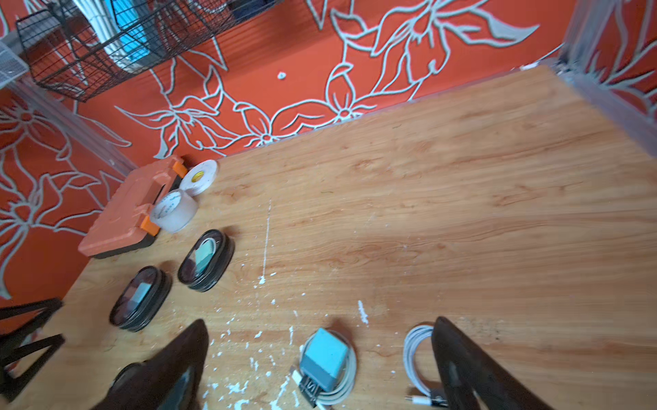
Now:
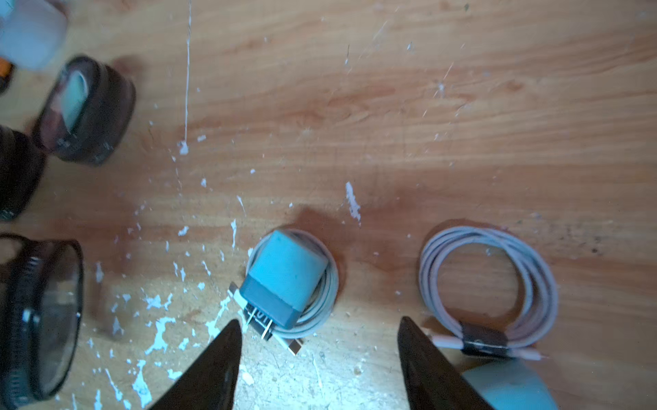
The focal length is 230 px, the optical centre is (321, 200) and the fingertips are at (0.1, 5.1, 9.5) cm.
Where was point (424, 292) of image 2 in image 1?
[407, 370]
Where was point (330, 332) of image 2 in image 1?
[353, 403]
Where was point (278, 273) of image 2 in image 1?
[322, 352]
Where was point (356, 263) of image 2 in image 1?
[367, 352]
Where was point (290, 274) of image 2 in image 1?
[329, 353]
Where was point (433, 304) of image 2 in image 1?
[413, 377]
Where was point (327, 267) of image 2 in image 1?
[349, 355]
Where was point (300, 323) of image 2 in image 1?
[334, 393]
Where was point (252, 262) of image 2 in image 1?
[304, 353]
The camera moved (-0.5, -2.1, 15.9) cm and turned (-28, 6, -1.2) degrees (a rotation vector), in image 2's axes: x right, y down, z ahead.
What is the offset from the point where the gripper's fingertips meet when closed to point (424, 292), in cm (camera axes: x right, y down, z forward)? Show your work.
Same point in image 1: (407, 370)
Lens distortion: small, but non-square pixels can throw off triangulation
Depth ≈ 14.3 cm
Right of the camera ≈ 6.4 cm
Down from the camera ≈ 5.4 cm
From the fingertips = (right, down, depth) - fingertips = (6.4, 5.4, 14.3) - (0.1, 5.1, 9.5) = (6.3, 0.3, 4.8) cm
Would the fingertips close on that exact spot? no
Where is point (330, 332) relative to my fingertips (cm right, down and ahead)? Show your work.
Same point in image 1: (353, 403)
Lens distortion: small, but non-square pixels can throw off triangulation
Depth ≈ 16.1 cm
Right of the camera ≈ 0.7 cm
Down from the camera ≈ 8.7 cm
From the fingertips = (right, down, depth) - fingertips = (0.7, 8.7, 16.1) - (0.1, 5.1, 9.5) = (0.6, 3.6, 6.6) cm
Would the fingertips close on that exact spot? no
